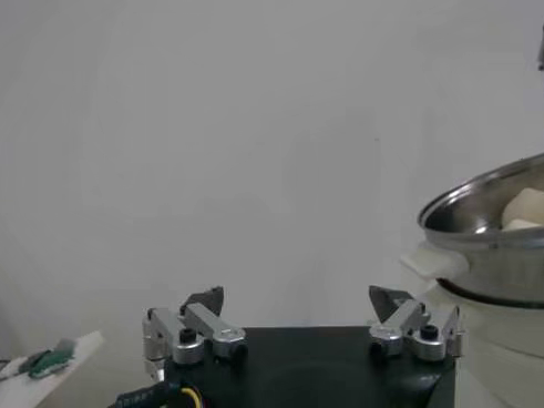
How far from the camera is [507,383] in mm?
366

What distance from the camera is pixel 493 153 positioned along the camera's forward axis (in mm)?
664

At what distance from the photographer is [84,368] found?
715 mm

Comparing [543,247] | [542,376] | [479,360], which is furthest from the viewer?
[479,360]

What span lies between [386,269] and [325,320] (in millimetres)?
153

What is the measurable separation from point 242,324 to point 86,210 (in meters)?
0.364

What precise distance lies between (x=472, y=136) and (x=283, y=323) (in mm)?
498

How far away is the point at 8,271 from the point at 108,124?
0.342 meters

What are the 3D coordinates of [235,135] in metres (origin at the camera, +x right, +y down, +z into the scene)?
(-0.067, -0.124, 0.671)

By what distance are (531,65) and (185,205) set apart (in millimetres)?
681

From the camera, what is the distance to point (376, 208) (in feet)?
2.227

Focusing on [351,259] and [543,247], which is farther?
[351,259]

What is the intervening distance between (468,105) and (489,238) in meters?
0.434

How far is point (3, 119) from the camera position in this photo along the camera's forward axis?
674 millimetres

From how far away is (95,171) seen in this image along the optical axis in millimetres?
679

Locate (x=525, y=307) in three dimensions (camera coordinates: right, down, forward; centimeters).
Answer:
(22.2, 9.0, 31.0)

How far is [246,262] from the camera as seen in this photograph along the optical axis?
689 mm

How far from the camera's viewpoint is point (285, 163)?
67.3cm

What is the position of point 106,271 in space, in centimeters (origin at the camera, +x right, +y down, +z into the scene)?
(-31.4, 12.8, 69.4)

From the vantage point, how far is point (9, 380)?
1.697 feet

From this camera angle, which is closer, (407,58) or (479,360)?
(479,360)

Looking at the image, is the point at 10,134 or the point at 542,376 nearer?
the point at 542,376

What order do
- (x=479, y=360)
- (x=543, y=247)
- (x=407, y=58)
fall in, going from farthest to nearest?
(x=407, y=58) > (x=479, y=360) > (x=543, y=247)
